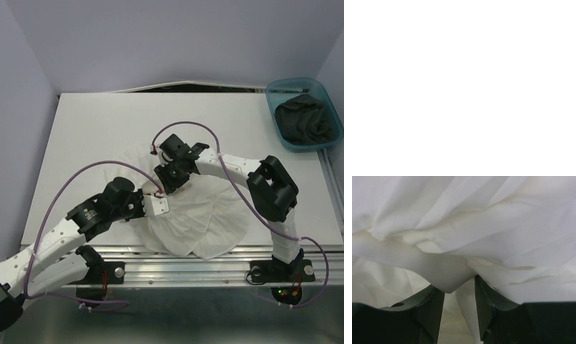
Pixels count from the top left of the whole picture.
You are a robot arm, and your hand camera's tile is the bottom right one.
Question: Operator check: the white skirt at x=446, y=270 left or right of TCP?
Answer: Should be left.

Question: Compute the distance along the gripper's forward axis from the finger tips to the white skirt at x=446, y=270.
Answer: 0.5 cm along the approach axis.

